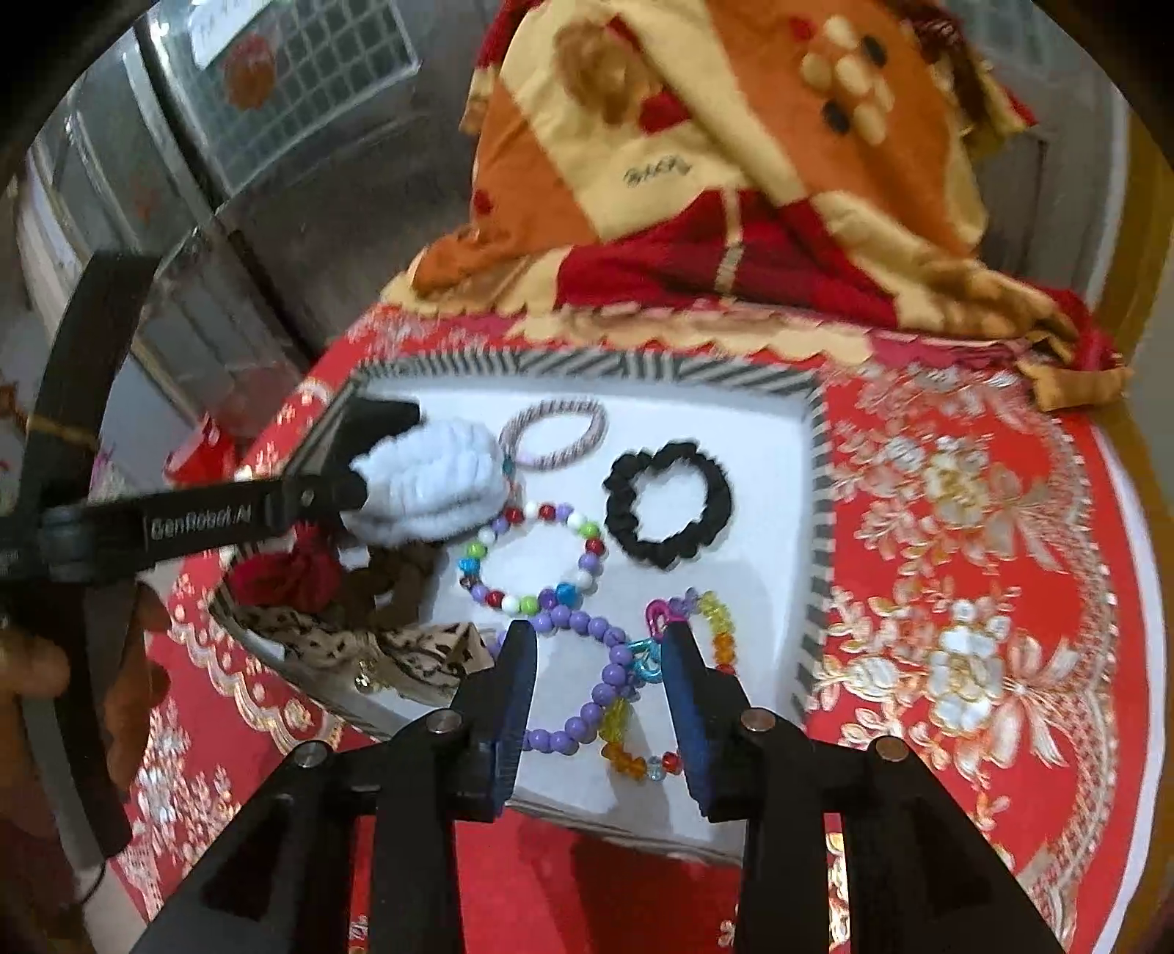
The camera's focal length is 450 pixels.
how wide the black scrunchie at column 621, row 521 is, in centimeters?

6.3

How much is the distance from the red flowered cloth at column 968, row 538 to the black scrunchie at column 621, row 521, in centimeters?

18.9

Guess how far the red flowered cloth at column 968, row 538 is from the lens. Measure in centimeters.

17.8

